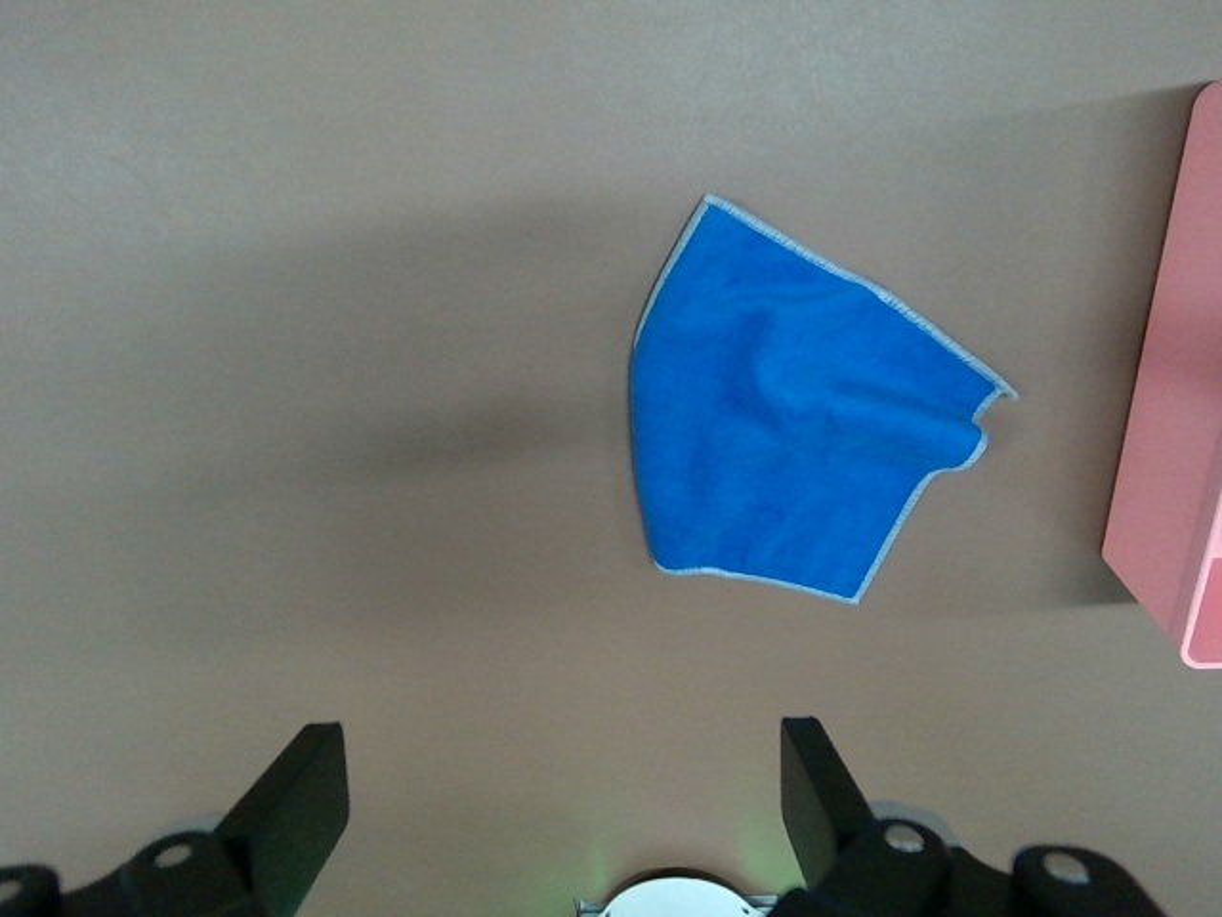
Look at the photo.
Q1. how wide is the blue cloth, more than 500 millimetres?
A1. no

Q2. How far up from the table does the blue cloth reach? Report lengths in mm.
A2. 22

